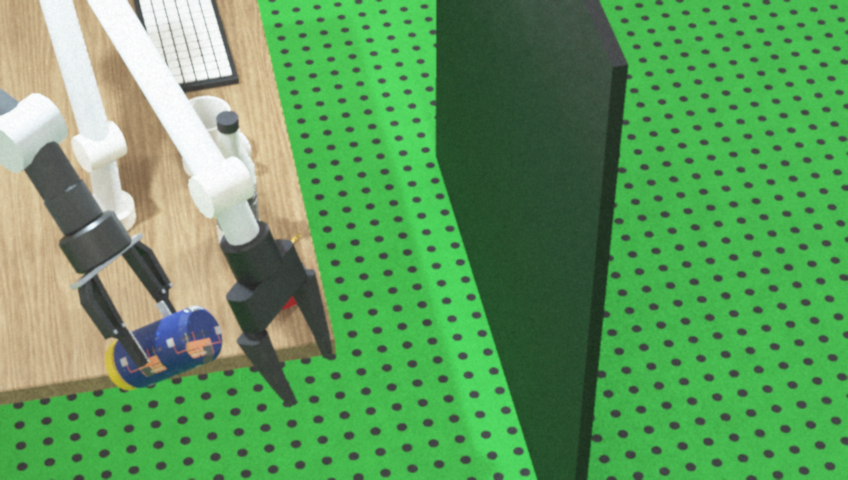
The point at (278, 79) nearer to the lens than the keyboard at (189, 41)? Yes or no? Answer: No
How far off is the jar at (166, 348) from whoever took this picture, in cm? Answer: Depth: 192 centimeters.
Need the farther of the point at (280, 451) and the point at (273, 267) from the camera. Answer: The point at (280, 451) is the farther one.
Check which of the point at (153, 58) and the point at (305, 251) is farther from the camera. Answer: My answer is the point at (305, 251).
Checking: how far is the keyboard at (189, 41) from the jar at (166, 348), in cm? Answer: Around 105 centimeters.
